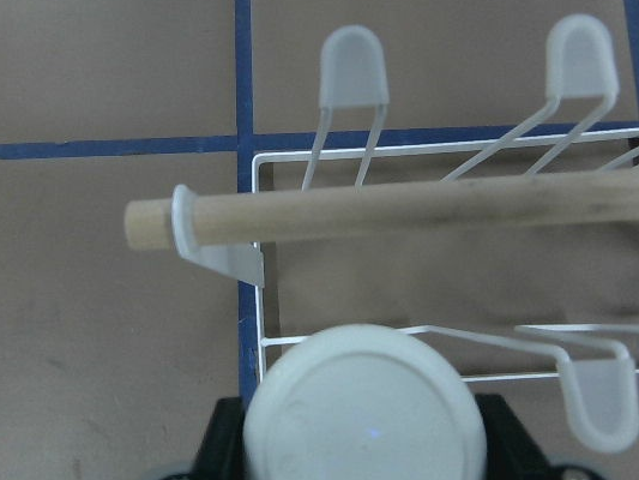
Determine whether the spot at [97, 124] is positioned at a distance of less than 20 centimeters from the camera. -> no
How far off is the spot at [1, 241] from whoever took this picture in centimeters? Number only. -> 32.4
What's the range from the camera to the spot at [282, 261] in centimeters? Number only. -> 31.5
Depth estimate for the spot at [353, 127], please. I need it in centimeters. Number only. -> 32.5
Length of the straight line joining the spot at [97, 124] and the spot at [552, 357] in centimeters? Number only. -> 29.2
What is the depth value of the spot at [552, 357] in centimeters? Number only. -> 29.8
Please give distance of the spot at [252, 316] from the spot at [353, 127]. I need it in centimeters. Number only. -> 12.4
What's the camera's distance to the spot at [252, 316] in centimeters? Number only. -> 31.1
